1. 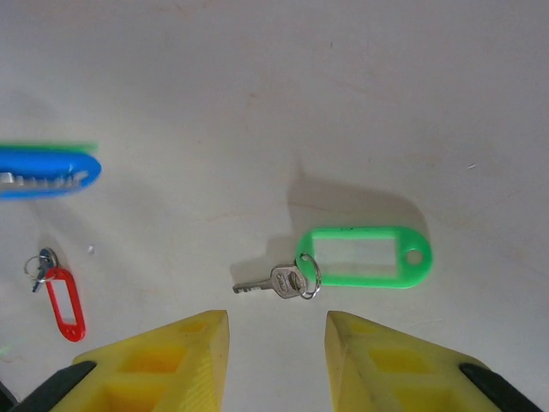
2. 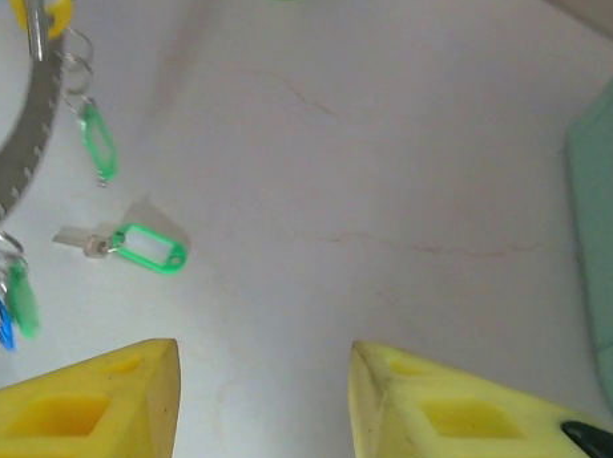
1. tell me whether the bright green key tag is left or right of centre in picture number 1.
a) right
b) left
a
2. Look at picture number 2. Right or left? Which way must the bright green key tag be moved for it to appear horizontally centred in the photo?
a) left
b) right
b
